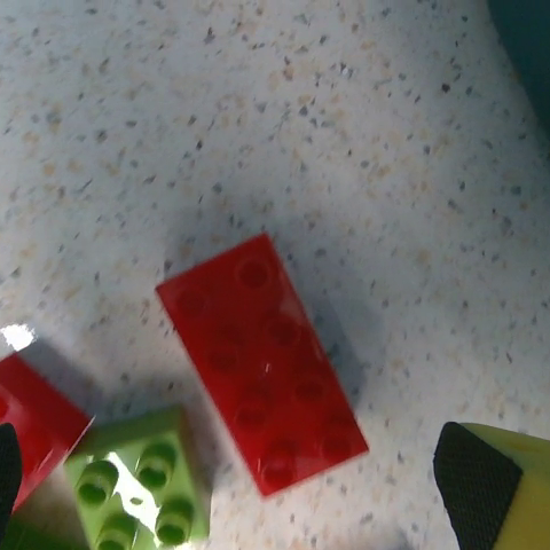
Would the horizontal pixel coordinate of the centre be smaller than that of the green brick at pixel 133,482?
No.

From the camera's view, is the claim 'the green brick at pixel 133,482 is not right of the red brick at pixel 261,362' mistaken?
No.

